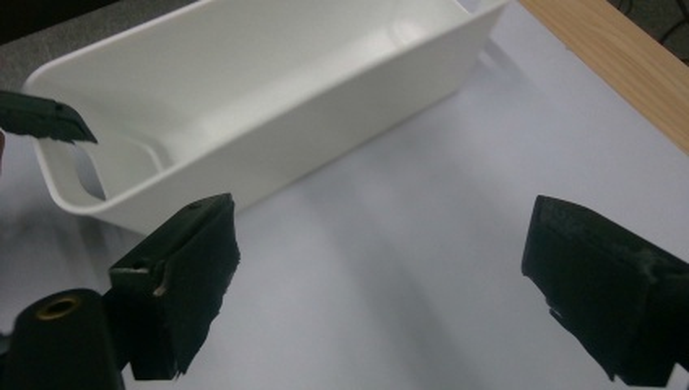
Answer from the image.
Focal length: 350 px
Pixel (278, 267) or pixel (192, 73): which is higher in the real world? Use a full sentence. The one that's higher is pixel (192, 73).
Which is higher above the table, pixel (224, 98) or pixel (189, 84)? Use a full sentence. Of pixel (224, 98) and pixel (189, 84), pixel (189, 84) is higher.
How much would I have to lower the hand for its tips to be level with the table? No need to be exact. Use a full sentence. The fingertips are 0.14 metres off the table.
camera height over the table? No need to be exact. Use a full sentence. The lens's height over the table is 0.25 metres.
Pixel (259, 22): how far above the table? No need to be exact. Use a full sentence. Relative to the table, the height of pixel (259, 22) is 0.07 metres.
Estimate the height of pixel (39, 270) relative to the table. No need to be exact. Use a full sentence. Measured up from the table, pixel (39, 270) is at 0.00 metres.
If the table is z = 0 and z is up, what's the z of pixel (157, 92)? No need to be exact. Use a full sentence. Measured up from the table, pixel (157, 92) is at 0.05 metres.
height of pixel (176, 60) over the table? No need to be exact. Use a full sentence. Relative to the table, the height of pixel (176, 60) is 0.07 metres.
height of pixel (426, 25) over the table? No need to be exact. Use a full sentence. Pixel (426, 25) is 0.02 metres above the table.
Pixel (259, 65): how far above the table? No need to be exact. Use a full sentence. Relative to the table, the height of pixel (259, 65) is 0.03 metres.
